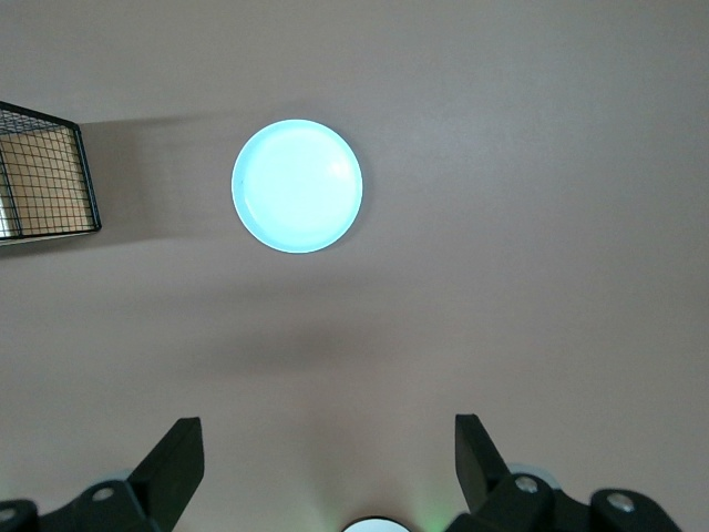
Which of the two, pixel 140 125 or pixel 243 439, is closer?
pixel 140 125

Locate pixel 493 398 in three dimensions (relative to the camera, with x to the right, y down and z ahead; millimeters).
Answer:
(207, 199, 650)

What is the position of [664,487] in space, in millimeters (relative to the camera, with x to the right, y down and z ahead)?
(474, 339, 657)

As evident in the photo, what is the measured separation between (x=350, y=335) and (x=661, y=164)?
0.50 meters

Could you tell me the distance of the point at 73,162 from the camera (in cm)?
61.0

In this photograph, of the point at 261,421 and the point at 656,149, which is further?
the point at 261,421

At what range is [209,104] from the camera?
1.985 feet

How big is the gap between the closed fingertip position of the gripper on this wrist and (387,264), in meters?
0.47

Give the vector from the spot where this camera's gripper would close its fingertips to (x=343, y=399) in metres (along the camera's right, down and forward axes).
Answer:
(-0.010, 0.144, 0.499)

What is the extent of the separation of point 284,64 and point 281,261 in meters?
0.28

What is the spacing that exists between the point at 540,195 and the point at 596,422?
358 mm

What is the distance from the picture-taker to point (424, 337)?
641 mm

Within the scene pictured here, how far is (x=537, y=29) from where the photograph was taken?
567 mm

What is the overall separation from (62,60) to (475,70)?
58.2 centimetres

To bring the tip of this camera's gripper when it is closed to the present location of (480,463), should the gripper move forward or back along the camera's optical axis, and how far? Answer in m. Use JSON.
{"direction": "back", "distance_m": 0.047}

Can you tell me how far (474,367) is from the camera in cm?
64.4

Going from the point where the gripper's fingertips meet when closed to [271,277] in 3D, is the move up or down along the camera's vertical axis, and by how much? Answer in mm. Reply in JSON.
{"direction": "up", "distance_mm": 45}

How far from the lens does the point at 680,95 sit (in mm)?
570

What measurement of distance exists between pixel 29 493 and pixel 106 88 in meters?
0.67

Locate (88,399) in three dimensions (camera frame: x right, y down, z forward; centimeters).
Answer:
(-43.4, 21.2, 68.5)

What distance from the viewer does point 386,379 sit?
2.147 feet

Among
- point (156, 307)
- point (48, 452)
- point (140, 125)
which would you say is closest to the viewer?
point (140, 125)

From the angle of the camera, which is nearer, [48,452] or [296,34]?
[296,34]

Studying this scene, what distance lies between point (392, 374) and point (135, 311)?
1.334 ft

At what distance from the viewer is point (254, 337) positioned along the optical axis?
65.5cm

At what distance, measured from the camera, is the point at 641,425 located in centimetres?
64.4

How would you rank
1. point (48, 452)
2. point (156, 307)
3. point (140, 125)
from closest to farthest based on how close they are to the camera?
point (140, 125), point (156, 307), point (48, 452)
